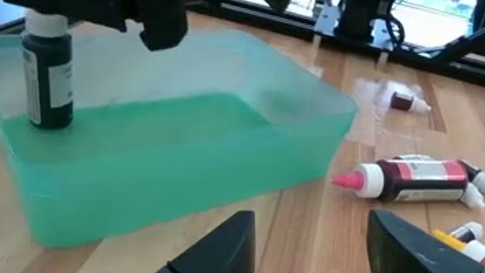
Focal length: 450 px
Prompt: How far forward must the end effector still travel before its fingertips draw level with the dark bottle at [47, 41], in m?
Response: 0.240 metres

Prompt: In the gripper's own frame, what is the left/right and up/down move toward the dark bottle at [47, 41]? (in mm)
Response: 180 millimetres left, 22 millimetres up

